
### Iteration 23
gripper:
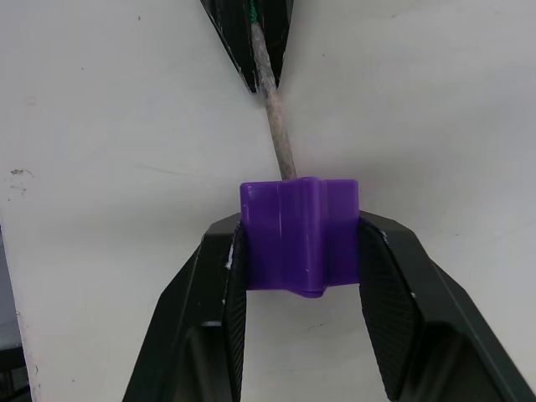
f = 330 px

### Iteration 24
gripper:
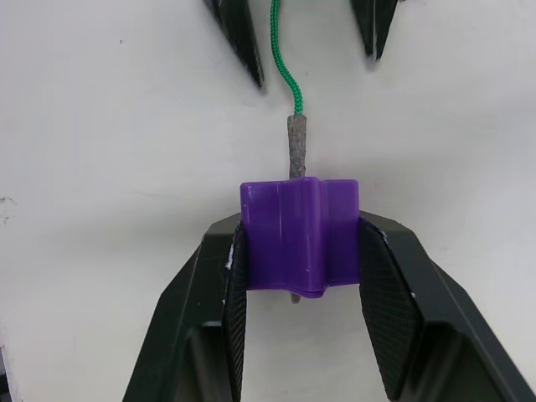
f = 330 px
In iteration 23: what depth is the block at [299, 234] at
Approximately 3.2 inches.
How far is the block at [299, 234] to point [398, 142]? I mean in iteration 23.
Close to 1.9 inches.
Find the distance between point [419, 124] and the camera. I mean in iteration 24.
Roughly 4.2 inches.
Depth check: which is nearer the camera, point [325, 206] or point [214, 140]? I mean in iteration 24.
That would be point [325, 206].
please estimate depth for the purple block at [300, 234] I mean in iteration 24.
I'd estimate 3.2 inches.
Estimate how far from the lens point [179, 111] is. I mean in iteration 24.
Close to 4.2 inches.
